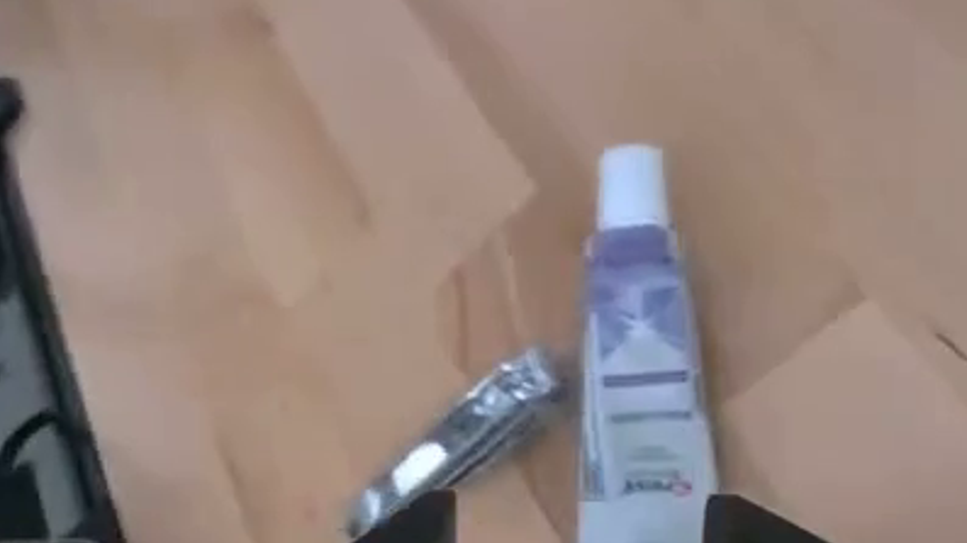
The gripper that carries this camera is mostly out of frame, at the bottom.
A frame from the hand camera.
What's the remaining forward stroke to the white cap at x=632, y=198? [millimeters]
90 millimeters.
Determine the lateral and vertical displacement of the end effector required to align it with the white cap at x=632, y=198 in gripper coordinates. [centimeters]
Right: 1.5 centimeters, up: 3.3 centimeters.
